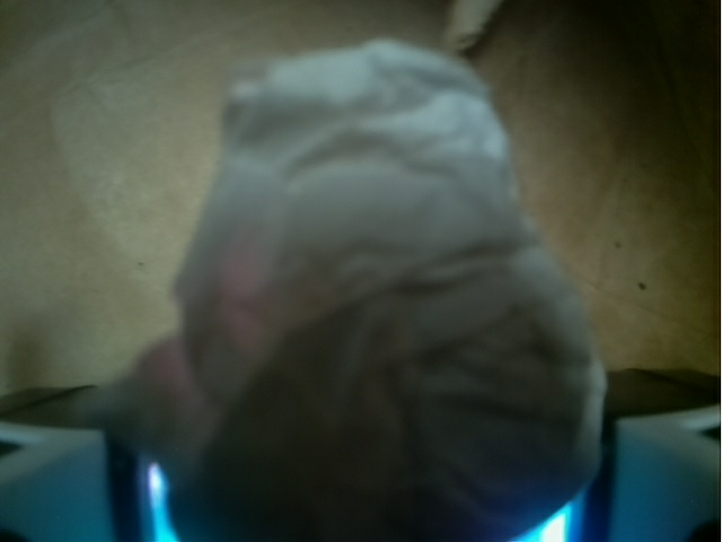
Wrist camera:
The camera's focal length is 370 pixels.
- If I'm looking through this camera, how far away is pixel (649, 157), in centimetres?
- 7.4 centimetres
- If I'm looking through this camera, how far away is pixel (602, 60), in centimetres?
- 7.6 centimetres
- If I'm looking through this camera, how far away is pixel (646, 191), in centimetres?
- 7.3 centimetres
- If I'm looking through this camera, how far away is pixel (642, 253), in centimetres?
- 7.2 centimetres
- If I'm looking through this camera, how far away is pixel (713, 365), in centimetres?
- 7.0 centimetres
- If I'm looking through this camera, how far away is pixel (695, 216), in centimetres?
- 7.4 centimetres
